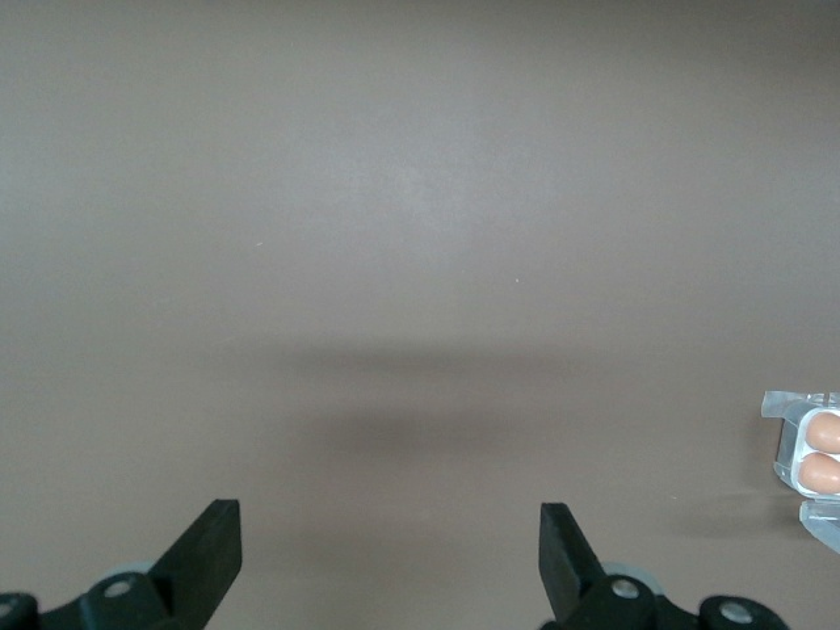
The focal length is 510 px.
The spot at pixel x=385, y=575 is 0 inches above the table.
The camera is 21 inches above the table.
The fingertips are 15 inches off the table.
